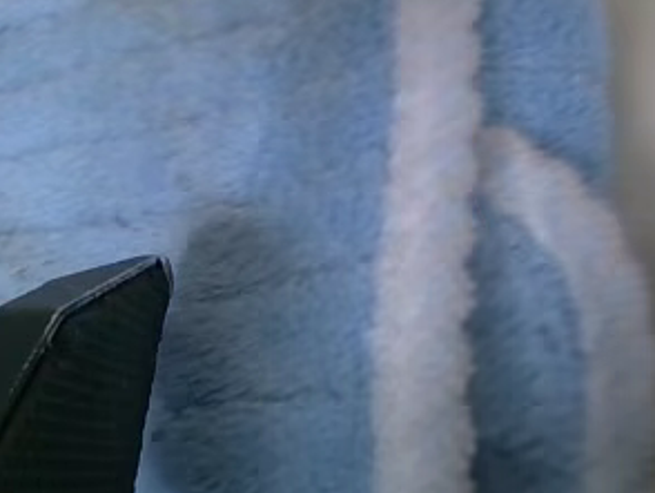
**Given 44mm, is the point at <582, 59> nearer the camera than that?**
No.

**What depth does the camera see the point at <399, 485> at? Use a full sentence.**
The point at <399, 485> appears at a camera distance of 82mm.

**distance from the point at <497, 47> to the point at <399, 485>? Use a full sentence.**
From the point at <497, 47> to the point at <399, 485> it is 50mm.

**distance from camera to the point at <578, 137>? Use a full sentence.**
The picture puts the point at <578, 137> at a depth of 97mm.

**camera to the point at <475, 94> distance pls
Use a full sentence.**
The point at <475, 94> appears at a camera distance of 97mm.

